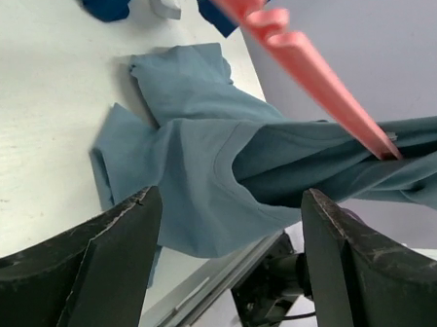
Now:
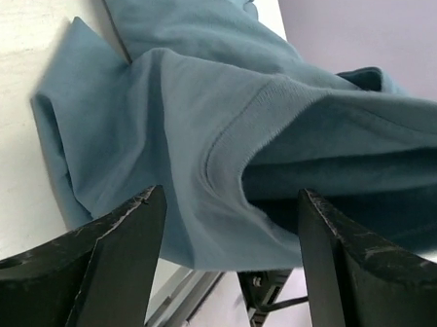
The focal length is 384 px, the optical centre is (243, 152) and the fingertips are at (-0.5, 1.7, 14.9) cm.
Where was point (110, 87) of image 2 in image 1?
[141, 143]
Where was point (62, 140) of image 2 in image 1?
[108, 176]
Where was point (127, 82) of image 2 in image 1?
[153, 140]
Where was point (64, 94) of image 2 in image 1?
[109, 149]
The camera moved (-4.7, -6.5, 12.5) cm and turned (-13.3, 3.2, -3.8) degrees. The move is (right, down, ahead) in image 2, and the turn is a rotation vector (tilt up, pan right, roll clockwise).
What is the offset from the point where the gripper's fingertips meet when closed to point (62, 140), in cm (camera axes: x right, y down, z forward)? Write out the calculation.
In image 1: (108, 176)
Lens distortion: small
With the camera's turn undone = (108, 176) rotated by (13.3, -3.2, 3.8) degrees = (83, 76)
Shift in y = 76 − 140 = -64 px
Pixels from centre = 76 − 152 = -76 px
Depth = (focal length × move down − pixels from centre × move ahead) / shift = (384 × (-6.5) − (-76) × 12.5) / (-64) = (-2496 − (-950)) / (-64) = -1546 / (-64) = 24.2 cm
Right of the camera = (x − centre x) × depth / focal length = (62 − 243) × 24.2 / 384 = -11.4 cm
Down from the camera = (y − centre y) × depth / focal length = (140 − 152) × 24.2 / 384 = -0.8 cm
Offset = (right, down, depth) − fingertips = (-11.4, -0.8, 24.2) − (-0.5, 1.7, 14.9) = (-10.9, -2.5, 9.3) cm
If I closed now, would that point be between the fingertips? no
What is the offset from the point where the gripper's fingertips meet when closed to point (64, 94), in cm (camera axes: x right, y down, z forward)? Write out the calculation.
In image 1: (109, 149)
Lens distortion: small
With the camera's turn undone = (109, 149) rotated by (13.3, -3.2, 3.8) degrees = (83, 47)
Shift in y = 47 − 94 = -47 px
Pixels from centre = 47 − 152 = -105 px
Depth = (focal length × move down − pixels from centre × move ahead) / shift = (384 × (-6.5) − (-105) × 12.5) / (-47) = (-2496 − (-1312.5)) / (-47) = -1183.5 / (-47) = 25.2 cm
Right of the camera = (x − centre x) × depth / focal length = (64 − 243) × 25.2 / 384 = -11.7 cm
Down from the camera = (y − centre y) × depth / focal length = (94 − 152) × 25.2 / 384 = -3.8 cm
Offset = (right, down, depth) − fingertips = (-11.7, -3.8, 25.2) − (-0.5, 1.7, 14.9) = (-11.2, -5.5, 10.3) cm
If I closed now, would that point be between the fingertips? no
